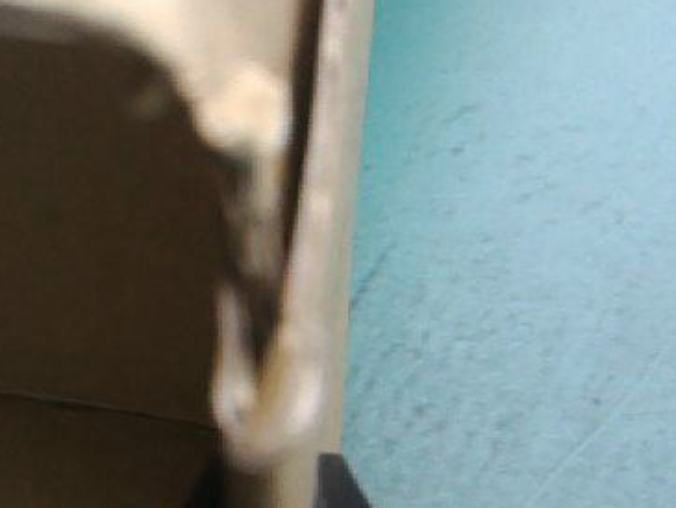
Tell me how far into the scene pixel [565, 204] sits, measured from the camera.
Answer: about 0.323 m
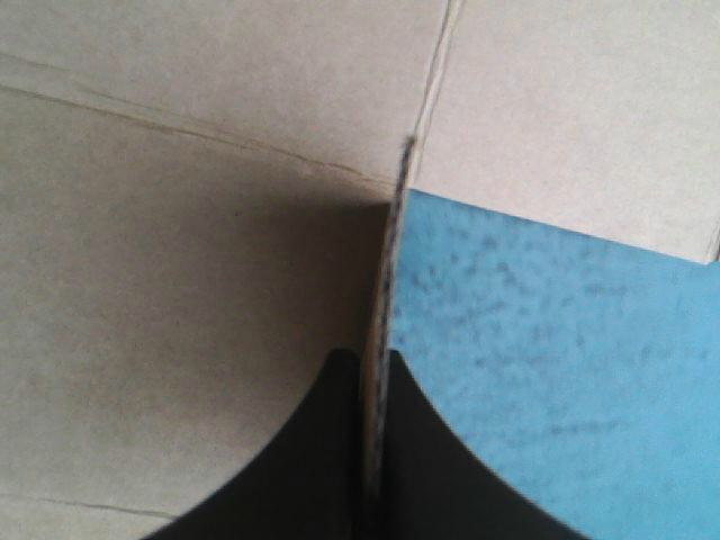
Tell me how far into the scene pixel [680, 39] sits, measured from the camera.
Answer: about 0.169 m
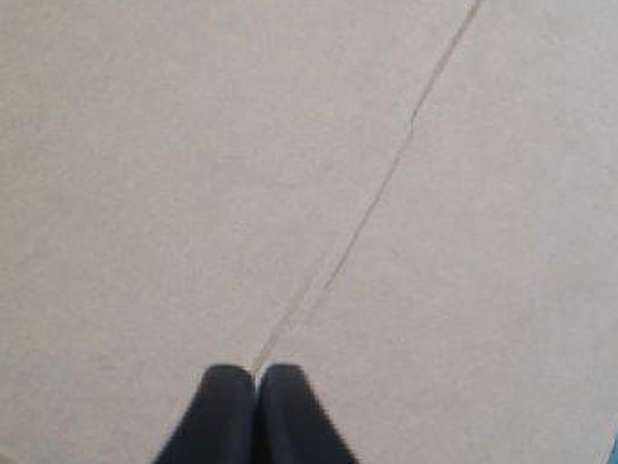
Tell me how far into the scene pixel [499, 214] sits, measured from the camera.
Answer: about 0.309 m
